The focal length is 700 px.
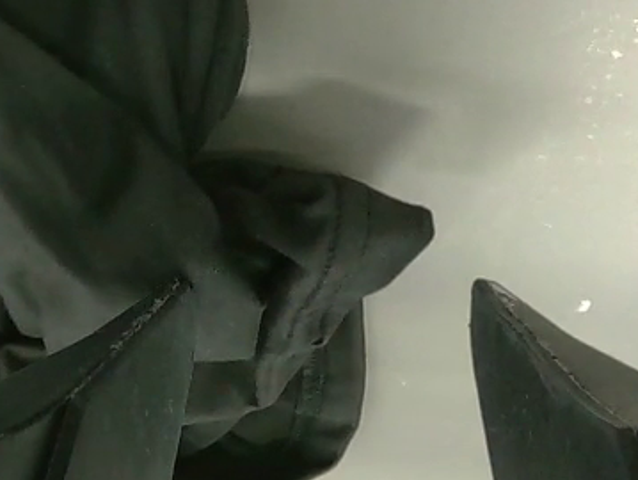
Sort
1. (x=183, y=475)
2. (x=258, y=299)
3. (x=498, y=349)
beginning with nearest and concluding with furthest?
1. (x=498, y=349)
2. (x=258, y=299)
3. (x=183, y=475)

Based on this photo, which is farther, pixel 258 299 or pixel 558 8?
pixel 258 299

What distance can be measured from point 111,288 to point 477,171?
0.288ft

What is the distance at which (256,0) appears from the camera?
0.14m

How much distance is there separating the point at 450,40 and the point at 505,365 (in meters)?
0.07

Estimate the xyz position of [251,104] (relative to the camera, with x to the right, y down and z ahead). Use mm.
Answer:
(-16, -32, 164)

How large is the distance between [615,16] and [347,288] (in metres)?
0.08

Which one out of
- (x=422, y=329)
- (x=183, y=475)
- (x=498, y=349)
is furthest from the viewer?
(x=183, y=475)

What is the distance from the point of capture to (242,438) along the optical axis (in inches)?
9.86

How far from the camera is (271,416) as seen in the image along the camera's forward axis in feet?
0.79

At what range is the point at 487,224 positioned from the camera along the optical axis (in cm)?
17.6

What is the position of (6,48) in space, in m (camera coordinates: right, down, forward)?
(-0.055, -0.034, 0.121)

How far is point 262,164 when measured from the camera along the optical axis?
6.76 inches

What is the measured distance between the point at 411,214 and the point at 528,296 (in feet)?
0.18

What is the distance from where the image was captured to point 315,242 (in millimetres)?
150

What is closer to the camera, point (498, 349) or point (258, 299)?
point (498, 349)

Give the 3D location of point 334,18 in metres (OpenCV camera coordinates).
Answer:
(0.003, -0.047, 0.145)

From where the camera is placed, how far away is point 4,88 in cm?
12.3

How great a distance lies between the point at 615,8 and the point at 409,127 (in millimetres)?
50

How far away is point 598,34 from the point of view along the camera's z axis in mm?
137

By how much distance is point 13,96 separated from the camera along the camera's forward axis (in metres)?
0.12

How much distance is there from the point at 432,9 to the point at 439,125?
28mm

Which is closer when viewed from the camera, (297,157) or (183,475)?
(297,157)
